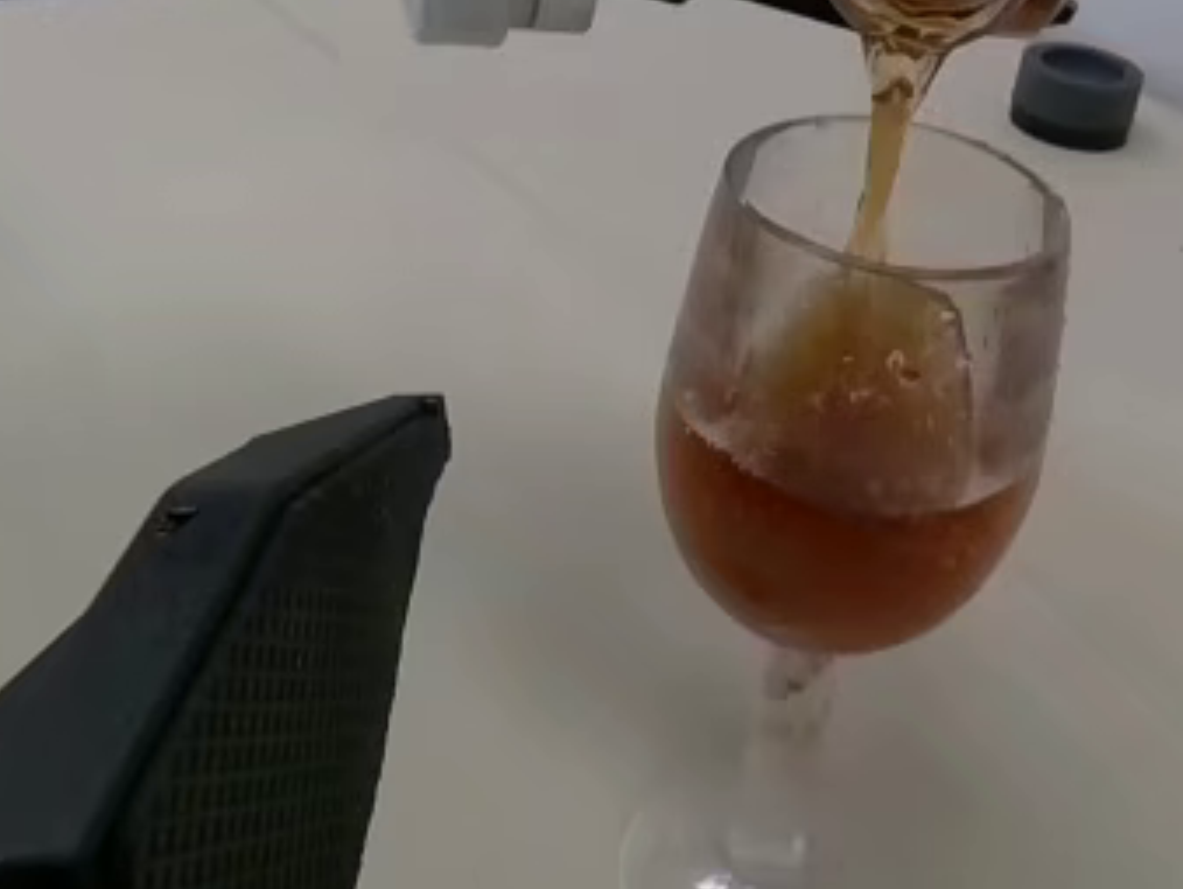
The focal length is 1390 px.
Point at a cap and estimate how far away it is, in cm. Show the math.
Position in the image: (1072, 89)
Edges: (1016, 81), (1134, 110)
Apparent span = √((1134 - 1016)² + (110 - 81)²) = 122 px
Actual span ≈ 5.8 cm
Depth = focal length · actual span / apparent span = 1390 · 5.8 / 122 = 66.1 cm
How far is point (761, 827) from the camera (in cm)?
30.8
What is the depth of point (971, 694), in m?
0.351
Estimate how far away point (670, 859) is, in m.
0.298
